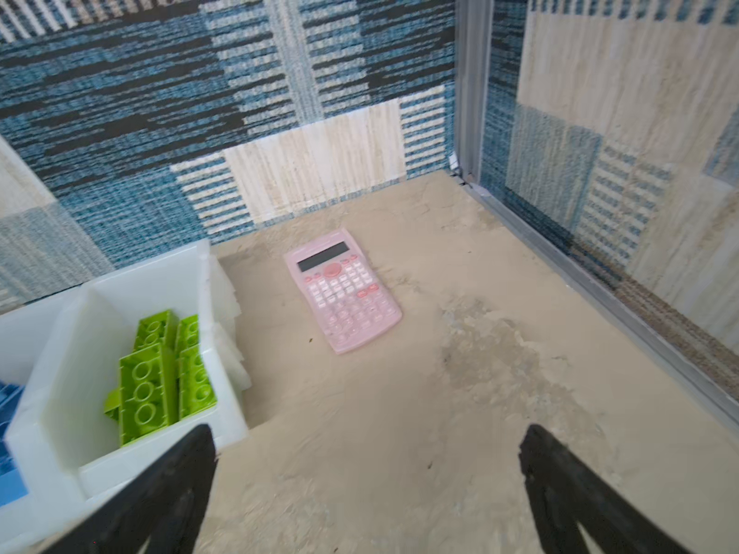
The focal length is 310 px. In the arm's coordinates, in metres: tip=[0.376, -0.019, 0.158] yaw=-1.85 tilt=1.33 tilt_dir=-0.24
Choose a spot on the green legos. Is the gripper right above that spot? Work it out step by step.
Green legos: at (155, 379)
Where the gripper would land: below the image
Gap right in the image ≈ -0.181 m
Gap up in the image ≈ 0.097 m
Image right, in the arm's axes = (cos(yaw), sin(yaw)) = (cos(-1.85), sin(-1.85)) = (-0.276, -0.961)
Image up, in the arm's axes = (-sin(yaw), cos(yaw)) = (0.961, -0.276)
Move = gap right * image right + gap up * image up = -0.181 * (-0.276, -0.961) + 0.097 * (0.961, -0.276) = (0.143, 0.147) m
Target = tip + move = (0.376, -0.019) + (0.143, 0.147) = (0.519, 0.128) m
Length of the move = sqrt(0.143^2 + 0.147^2) = 0.205 m
Lined up (within 0.02 m)? 0.205 >= 0.02, so no
